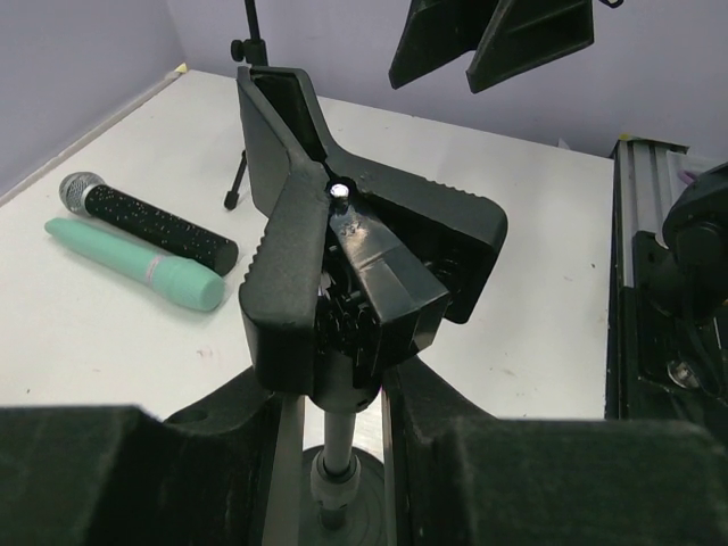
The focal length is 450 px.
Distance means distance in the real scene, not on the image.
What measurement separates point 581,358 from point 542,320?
5.2 cm

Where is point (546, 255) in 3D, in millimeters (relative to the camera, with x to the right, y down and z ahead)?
(203, -26, 501)

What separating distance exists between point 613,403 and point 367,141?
1.479 feet

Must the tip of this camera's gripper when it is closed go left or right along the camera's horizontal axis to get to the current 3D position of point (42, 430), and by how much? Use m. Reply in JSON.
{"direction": "left", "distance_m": 0.018}

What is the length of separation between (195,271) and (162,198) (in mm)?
183

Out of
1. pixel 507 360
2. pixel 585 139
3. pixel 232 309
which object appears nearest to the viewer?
pixel 507 360

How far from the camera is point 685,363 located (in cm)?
40.4

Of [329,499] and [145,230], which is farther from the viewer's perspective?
[145,230]

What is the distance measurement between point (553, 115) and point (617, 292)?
0.319 m

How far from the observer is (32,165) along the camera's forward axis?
58.8 centimetres

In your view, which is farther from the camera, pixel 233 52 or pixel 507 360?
pixel 233 52

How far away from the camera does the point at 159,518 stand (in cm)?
4.2

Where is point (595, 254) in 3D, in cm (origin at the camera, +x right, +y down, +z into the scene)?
(26.0, -2.7, 50.4)

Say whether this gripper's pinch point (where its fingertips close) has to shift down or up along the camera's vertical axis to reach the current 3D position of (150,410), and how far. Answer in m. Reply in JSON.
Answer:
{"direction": "down", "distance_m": 0.094}

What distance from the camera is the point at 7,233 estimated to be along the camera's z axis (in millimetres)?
510

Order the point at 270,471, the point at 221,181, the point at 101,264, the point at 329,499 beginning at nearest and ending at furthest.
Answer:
the point at 270,471 → the point at 329,499 → the point at 101,264 → the point at 221,181

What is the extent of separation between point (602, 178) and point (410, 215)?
610mm

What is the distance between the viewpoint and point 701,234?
1.173ft

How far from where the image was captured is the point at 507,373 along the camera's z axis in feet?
1.330

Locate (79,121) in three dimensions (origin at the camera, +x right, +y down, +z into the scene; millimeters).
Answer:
(-416, -227, 637)

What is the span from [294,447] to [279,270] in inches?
1.69

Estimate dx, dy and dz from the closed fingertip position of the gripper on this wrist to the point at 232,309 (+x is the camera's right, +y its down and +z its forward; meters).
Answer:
(-0.128, 0.013, 0.297)

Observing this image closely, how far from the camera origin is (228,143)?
0.630 metres

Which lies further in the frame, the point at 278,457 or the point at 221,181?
the point at 221,181

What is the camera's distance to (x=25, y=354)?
40.9 cm

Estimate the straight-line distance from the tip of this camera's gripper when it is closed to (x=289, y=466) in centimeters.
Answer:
6.4

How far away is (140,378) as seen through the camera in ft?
1.301
